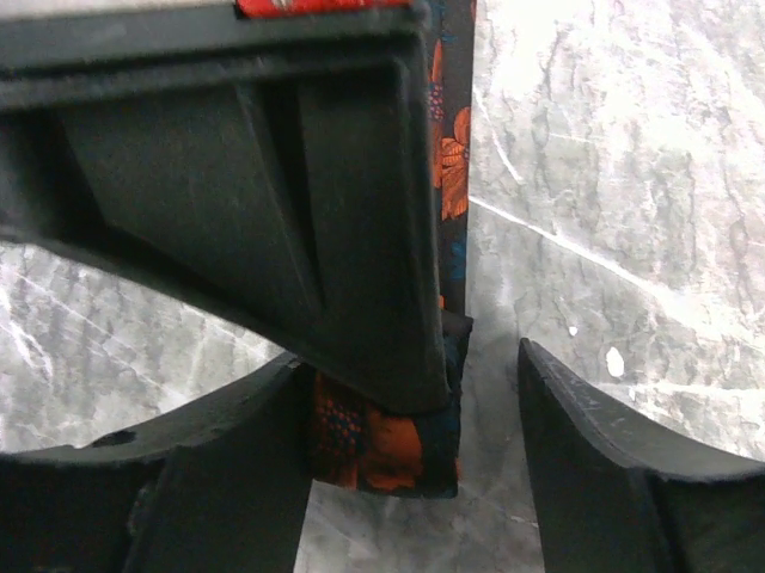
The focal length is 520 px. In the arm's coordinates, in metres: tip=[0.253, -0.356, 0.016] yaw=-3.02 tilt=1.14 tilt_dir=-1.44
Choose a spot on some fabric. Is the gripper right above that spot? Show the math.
Fabric: at (381, 453)
Spot straight below the gripper: (424, 350)
Error right in the image: about -0.008 m
Error up in the image: about -0.027 m
Image right, in the arm's axes = (cos(yaw), sin(yaw)) = (cos(-3.02), sin(-3.02)) = (-0.993, -0.121)
Image up, in the arm's axes = (-sin(yaw), cos(yaw)) = (0.121, -0.993)
Move = error right * image right + error up * image up = -0.008 * (-0.993, -0.121) + (-0.027) * (0.121, -0.993) = (0.005, 0.028) m
New position = tip + move = (0.253, -0.356) + (0.005, 0.028) = (0.258, -0.328) m
Distance to move = sqrt(0.005^2 + 0.028^2) = 0.028 m
Lined up (within 0.02 m)? 0.028 >= 0.02, so no
